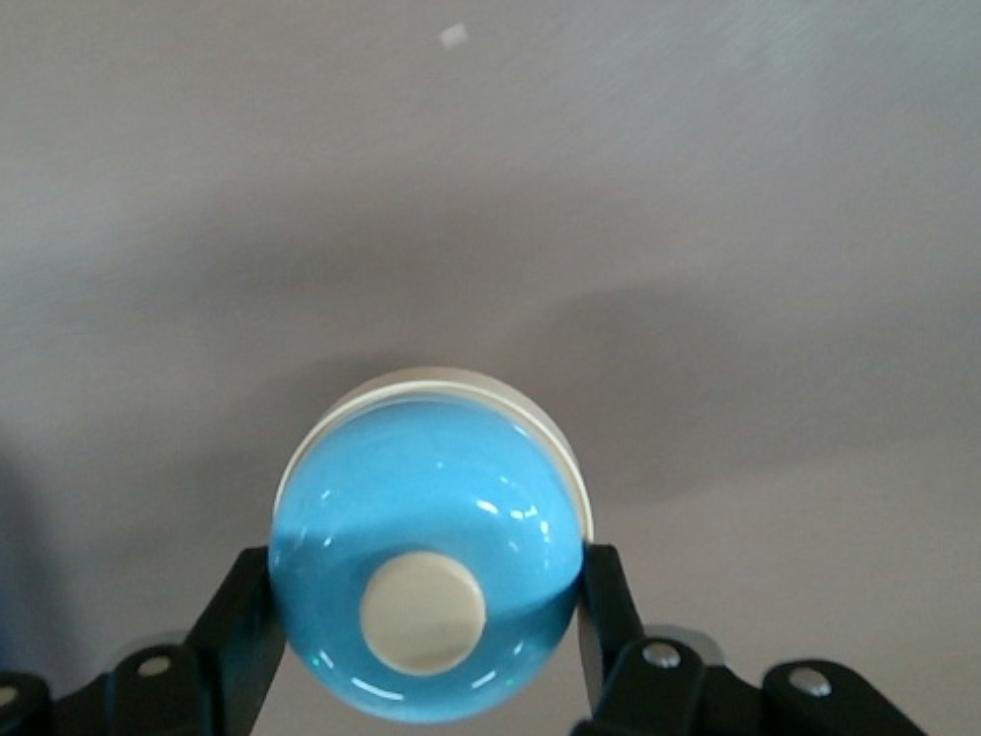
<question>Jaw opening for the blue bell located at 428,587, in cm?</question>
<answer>~5.4 cm</answer>
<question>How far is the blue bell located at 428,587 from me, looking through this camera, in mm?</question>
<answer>~123 mm</answer>
